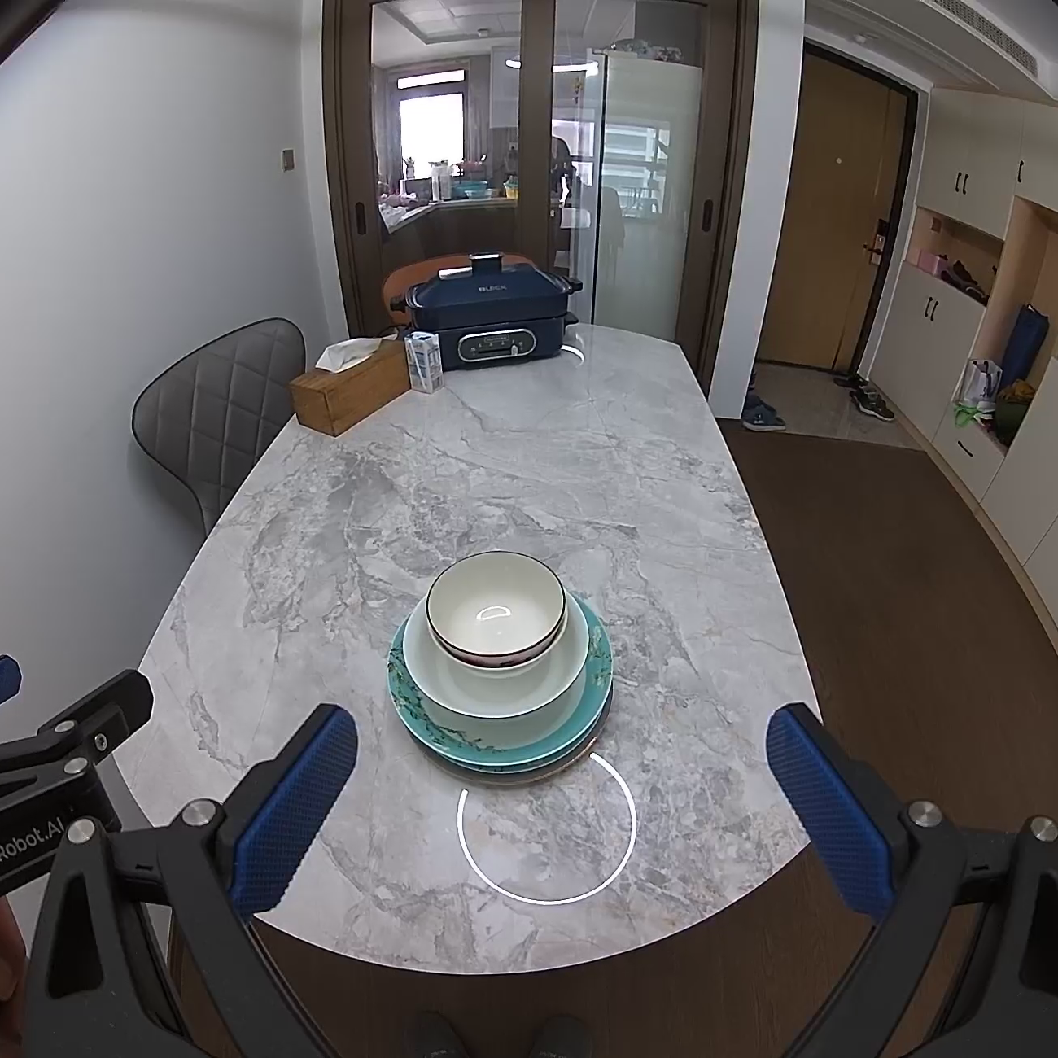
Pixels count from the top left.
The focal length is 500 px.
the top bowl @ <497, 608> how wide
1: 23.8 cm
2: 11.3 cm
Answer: 2
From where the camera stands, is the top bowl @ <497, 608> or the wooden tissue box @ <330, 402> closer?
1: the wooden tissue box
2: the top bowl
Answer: 2
